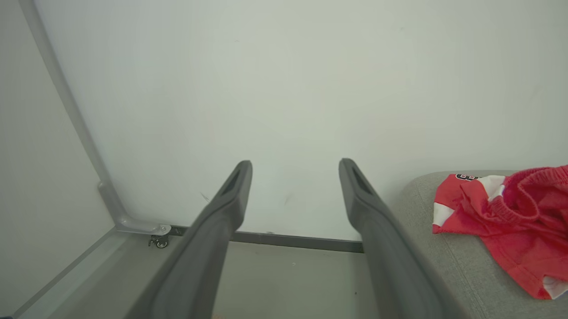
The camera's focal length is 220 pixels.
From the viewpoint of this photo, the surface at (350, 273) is 63.3 centimetres away.
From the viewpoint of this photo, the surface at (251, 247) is 73.8 centimetres away.
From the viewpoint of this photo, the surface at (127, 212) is 78.0 centimetres away.
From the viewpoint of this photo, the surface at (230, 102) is 52.6 centimetres away.
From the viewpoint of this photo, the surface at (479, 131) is 44.7 centimetres away.
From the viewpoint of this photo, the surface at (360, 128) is 49.5 centimetres away.
